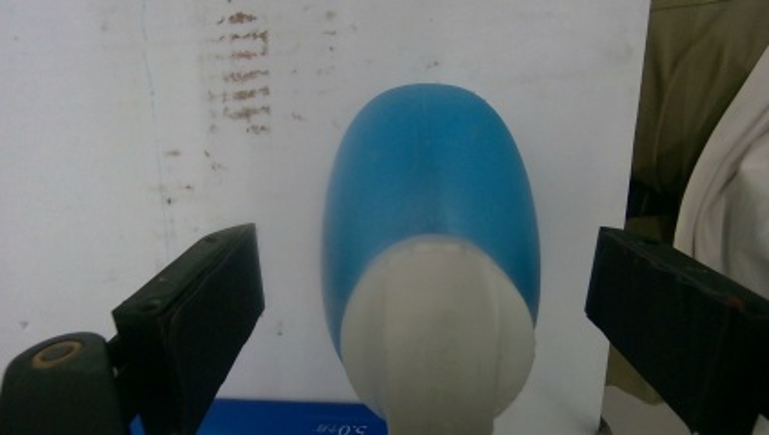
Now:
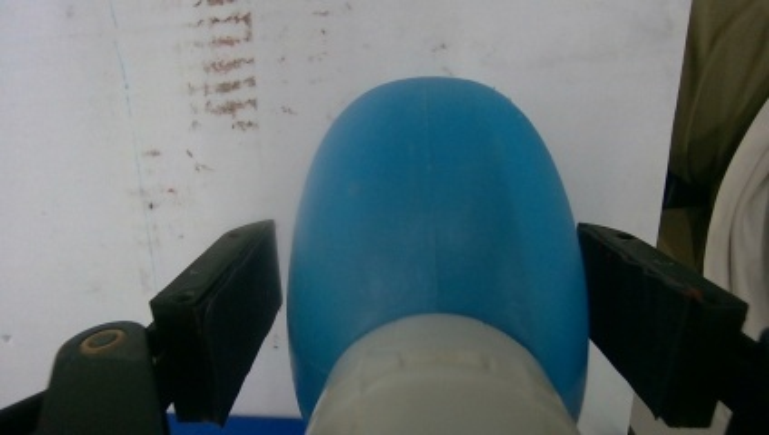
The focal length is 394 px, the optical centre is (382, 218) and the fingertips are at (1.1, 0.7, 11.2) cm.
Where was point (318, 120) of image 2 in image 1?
[325, 126]
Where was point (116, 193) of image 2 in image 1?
[137, 188]
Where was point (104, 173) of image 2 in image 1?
[127, 170]
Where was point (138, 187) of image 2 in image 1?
[158, 184]
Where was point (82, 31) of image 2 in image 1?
[115, 43]
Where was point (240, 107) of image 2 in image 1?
[255, 113]
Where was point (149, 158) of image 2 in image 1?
[170, 157]
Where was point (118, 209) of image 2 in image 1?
[138, 203]
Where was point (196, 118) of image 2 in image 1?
[214, 122]
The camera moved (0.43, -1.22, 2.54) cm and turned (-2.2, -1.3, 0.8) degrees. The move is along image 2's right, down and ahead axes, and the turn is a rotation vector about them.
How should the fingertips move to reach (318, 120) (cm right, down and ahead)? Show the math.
In image 1: (325, 126)
Lens distortion: small
Corrected for the turn = (325, 126) rotated by (2.2, 1.3, -0.8) degrees = (332, 111)
Disparity in x = 332 - 318 = 14 px
Pixels from centre = 332 - 382 = -50 px
Depth = (focal length · move right - pixels from centre · move ahead) / disparity = (394 · 0.43 - (-50) · 2.54) / 14 = (169.42 - (-127)) / 14 = 296.42 / 14 = 21.2 cm
Right of the camera = (x - centre x) · depth / focal length = (318 - 382) · 21.2 / 394 = -3.4 cm
Down from the camera = (y - centre y) · depth / focal length = (120 - 218) · 21.2 / 394 = -5.3 cm
Offset = (right, down, depth) - fingertips = (-3.4, -5.3, 21.2) - (1.1, 0.7, 11.2) = (-4.5, -6.0, 10.0) cm
If I closed now, would that point be between the fingertips? no
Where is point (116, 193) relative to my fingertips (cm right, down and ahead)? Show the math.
In image 1: (137, 188)
Lens distortion: small
Corrected for the turn = (137, 188) rotated by (2.2, 1.3, -0.8) degrees = (148, 177)
Disparity in x = 148 - 116 = 32 px
Pixels from centre = 148 - 382 = -234 px
Depth = (focal length · move right - pixels from centre · move ahead) / disparity = (394 · 0.43 - (-234) · 2.54) / 32 = (169.42 - (-594.36)) / 32 = 763.78 / 32 = 23.9 cm
Right of the camera = (x - centre x) · depth / focal length = (116 - 382) · 23.9 / 394 = -16.1 cm
Down from the camera = (y - centre y) · depth / focal length = (193 - 218) · 23.9 / 394 = -1.5 cm
Offset = (right, down, depth) - fingertips = (-16.1, -1.5, 23.9) - (1.1, 0.7, 11.2) = (-17.2, -2.2, 12.7) cm
If I closed now, would that point be between the fingertips? no
